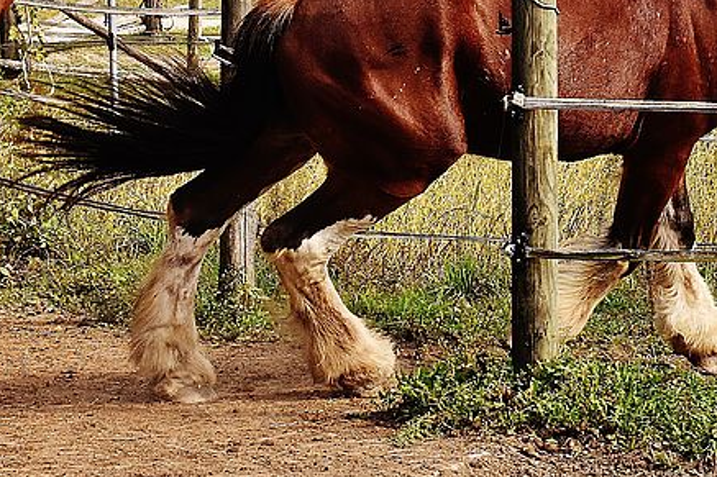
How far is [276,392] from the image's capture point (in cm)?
652

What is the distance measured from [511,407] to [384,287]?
2431 mm

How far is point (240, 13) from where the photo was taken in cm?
762

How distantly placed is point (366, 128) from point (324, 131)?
186mm

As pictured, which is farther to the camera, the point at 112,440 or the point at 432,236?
the point at 432,236

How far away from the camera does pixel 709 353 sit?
260 inches

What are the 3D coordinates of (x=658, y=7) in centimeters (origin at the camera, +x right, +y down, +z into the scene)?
(117, -90, 631)

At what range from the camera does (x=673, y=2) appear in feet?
20.8

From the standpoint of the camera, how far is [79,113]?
661 centimetres

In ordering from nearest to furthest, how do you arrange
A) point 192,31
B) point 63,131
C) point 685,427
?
point 685,427 → point 63,131 → point 192,31

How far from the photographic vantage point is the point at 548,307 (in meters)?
6.03

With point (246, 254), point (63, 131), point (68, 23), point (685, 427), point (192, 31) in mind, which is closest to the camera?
point (685, 427)

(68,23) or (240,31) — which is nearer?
(240,31)

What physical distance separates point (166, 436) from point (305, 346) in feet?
2.59

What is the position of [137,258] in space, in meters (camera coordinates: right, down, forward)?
(-1.20, 0.10, 8.93)

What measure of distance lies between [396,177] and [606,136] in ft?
2.86

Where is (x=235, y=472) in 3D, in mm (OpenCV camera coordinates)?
(-393, 750, 5304)

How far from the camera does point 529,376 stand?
5937mm

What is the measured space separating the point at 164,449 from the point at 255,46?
61.6 inches

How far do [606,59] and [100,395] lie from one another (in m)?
2.38

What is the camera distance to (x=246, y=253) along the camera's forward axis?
7.91 metres

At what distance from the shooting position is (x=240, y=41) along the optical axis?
6230mm

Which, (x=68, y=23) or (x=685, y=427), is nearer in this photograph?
(x=685, y=427)
